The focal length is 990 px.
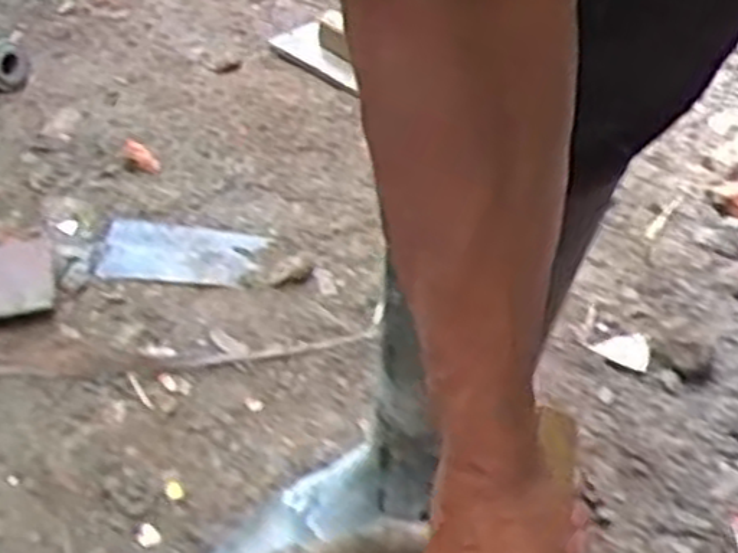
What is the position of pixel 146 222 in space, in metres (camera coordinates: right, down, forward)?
(-0.239, -0.058, 1.051)

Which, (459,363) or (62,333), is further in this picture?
(62,333)

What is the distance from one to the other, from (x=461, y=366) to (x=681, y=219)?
0.713 m

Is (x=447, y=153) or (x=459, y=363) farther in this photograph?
(x=459, y=363)

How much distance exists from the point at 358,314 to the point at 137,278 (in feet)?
0.744

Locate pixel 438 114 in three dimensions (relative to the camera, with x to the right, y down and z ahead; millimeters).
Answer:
(26, -61, 374)

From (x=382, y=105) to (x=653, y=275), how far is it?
0.713 metres

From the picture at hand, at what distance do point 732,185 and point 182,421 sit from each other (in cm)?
69.7

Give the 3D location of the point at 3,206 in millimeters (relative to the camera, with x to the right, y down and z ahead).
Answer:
(-398, -76, 1058)

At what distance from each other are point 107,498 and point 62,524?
0.131 ft

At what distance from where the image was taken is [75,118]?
120.3 cm

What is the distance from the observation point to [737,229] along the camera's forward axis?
3.512ft

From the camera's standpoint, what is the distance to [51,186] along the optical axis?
110.0 cm

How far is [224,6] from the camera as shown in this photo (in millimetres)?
1465

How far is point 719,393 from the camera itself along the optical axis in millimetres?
904

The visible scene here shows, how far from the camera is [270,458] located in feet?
2.759

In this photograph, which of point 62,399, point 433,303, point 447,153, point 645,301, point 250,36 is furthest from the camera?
point 250,36

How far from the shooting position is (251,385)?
89.6 cm

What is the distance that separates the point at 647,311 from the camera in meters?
0.989

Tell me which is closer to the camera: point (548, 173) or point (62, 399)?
point (548, 173)

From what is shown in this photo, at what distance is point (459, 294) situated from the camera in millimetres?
416

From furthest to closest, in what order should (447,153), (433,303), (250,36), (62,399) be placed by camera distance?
(250,36) → (62,399) → (433,303) → (447,153)

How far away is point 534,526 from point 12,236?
0.732 m
